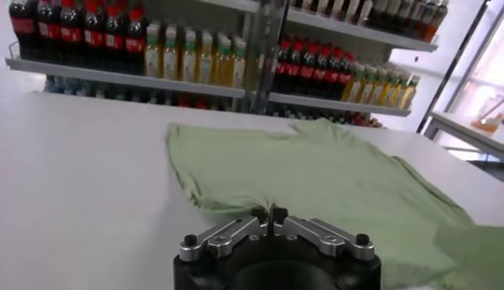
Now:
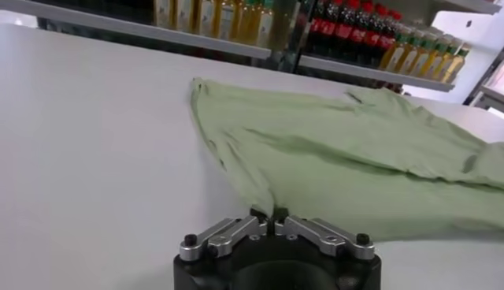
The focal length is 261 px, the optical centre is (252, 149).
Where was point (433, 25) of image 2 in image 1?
[390, 60]
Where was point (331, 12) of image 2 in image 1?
[294, 56]
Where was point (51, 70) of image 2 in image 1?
[68, 124]
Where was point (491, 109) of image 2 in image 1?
[440, 131]
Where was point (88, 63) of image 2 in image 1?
[93, 117]
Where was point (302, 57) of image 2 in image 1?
[272, 94]
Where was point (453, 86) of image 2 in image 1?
[409, 111]
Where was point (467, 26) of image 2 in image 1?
[415, 61]
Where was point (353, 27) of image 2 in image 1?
[314, 68]
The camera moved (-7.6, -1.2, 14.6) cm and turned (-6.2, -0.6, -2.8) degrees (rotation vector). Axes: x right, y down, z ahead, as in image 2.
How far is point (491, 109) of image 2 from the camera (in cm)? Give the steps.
Match in image 1: (440, 131)
Lens distortion: small
With the camera's turn undone = (440, 131) rotated by (6.2, 0.6, 2.8) degrees = (448, 112)
Shift in x = 448 - 491 = -43 px
Pixels from centre = 448 - 252 = 196 px
Depth = (focal length · move right - pixels from centre · move ahead) / shift = (261 · (-7.6) - 196 · 14.6) / (-43) = (-1983.6 - 2861.6) / (-43) = -4845.2 / (-43) = 112.7 cm
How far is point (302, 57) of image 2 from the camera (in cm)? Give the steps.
Match in image 1: (272, 94)
Lens distortion: small
With the camera's turn undone = (272, 94) rotated by (6.2, 0.6, 2.8) degrees = (279, 65)
Shift in x = 279 - 302 = -23 px
Pixels from centre = 279 - 252 = 27 px
Depth = (focal length · move right - pixels from centre · move ahead) / shift = (261 · (-7.6) - 27 · 14.6) / (-23) = (-1983.6 - 394.2) / (-23) = -2377.8 / (-23) = 103.4 cm
